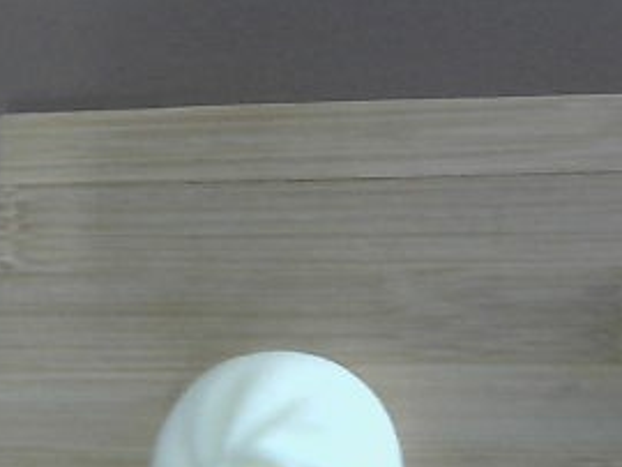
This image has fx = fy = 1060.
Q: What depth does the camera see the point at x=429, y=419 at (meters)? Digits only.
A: 0.264
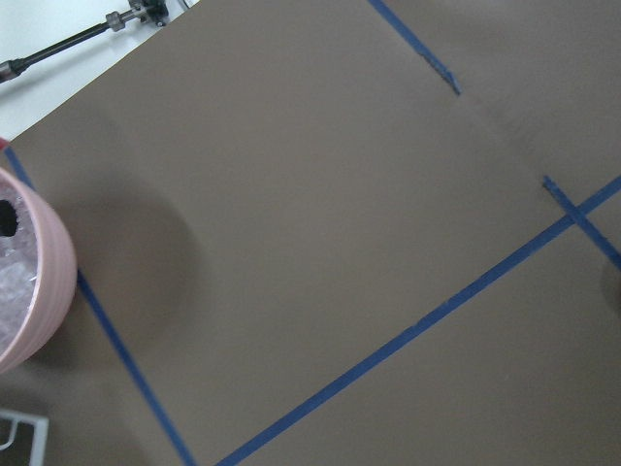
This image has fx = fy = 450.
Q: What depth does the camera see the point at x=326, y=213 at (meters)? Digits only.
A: 0.416
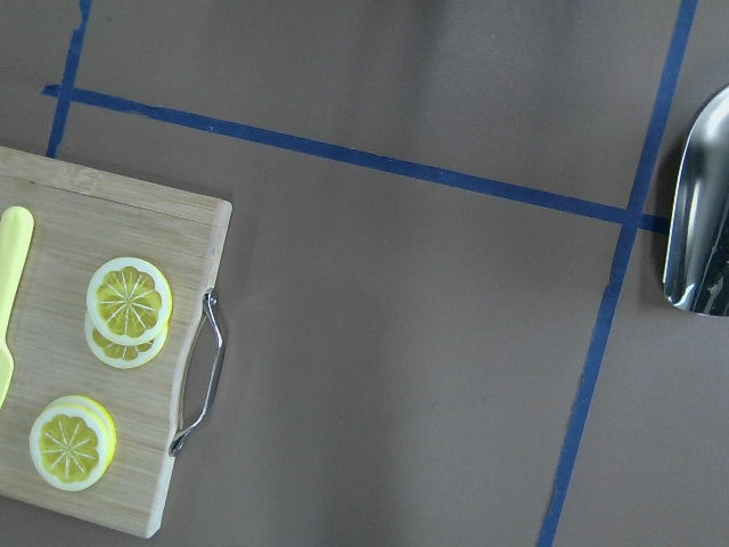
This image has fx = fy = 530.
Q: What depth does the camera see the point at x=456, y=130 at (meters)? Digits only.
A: 0.353
